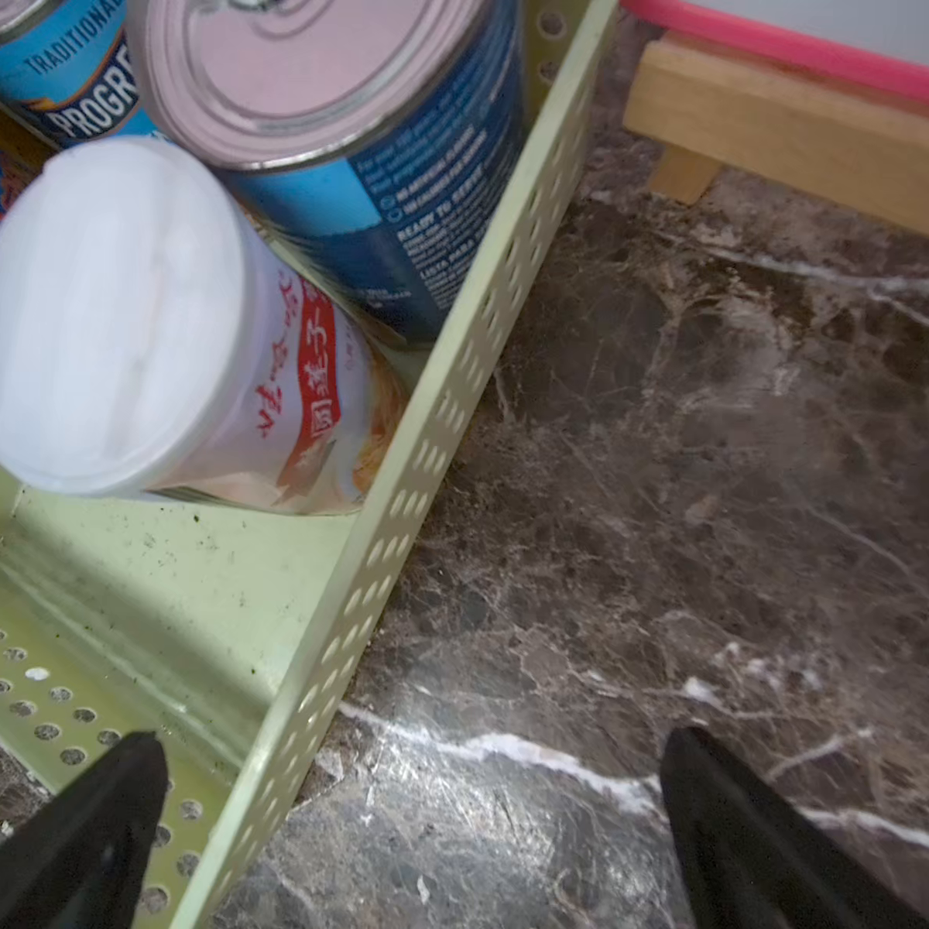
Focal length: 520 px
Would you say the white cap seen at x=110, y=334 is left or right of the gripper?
Left for the white cap seen at x=110, y=334.
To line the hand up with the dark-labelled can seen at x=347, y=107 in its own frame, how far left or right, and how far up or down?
Move 1.2 cm left and 10.1 cm up.
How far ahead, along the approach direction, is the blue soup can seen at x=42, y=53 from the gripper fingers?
Looks like 10.2 cm.
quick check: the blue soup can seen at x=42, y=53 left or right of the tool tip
Going by the photo, left.
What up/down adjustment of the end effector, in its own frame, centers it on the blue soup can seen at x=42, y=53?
The gripper should go 11.7 cm up.
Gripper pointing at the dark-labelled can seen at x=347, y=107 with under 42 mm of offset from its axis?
No
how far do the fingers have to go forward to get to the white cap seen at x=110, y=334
Something like 3.0 cm.
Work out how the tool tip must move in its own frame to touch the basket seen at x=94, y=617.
Shift 14.6 cm left, 7.8 cm down and 12.3 cm forward.
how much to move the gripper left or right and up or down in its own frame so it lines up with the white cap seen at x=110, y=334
Shift 5.4 cm left and 6.6 cm up.
